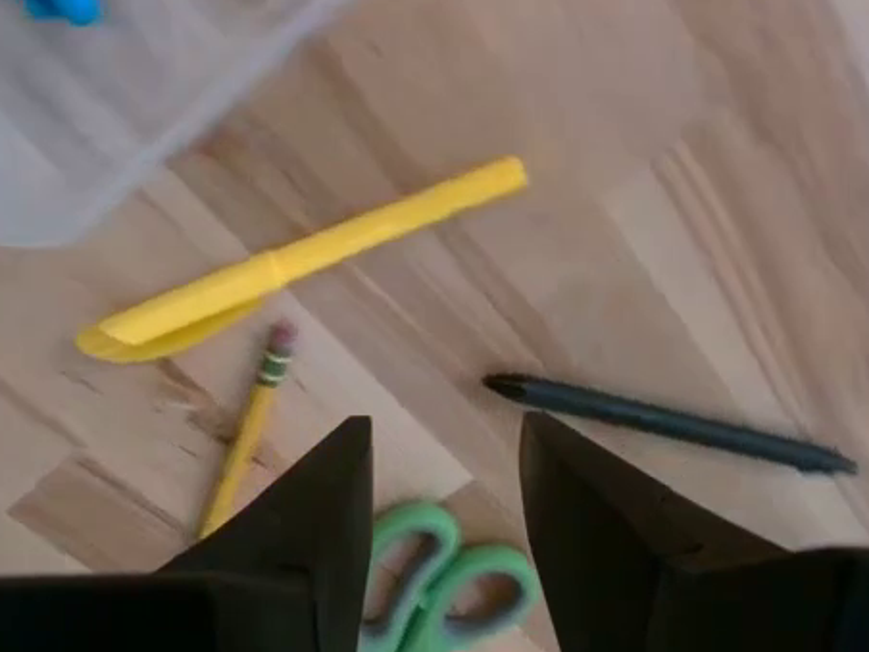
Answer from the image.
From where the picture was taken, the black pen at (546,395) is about 8.0 in away.
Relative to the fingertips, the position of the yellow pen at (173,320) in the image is higher.
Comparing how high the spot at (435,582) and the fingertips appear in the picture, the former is lower.
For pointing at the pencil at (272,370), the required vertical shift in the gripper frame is down.
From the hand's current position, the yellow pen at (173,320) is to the left.
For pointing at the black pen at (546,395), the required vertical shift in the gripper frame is down.
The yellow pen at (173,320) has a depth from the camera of 7.2 in.
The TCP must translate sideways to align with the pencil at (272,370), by 1.8 in to the left.
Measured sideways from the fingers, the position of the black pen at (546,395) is 1.7 in to the right.
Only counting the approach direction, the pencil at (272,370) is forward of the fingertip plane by 3.2 in.
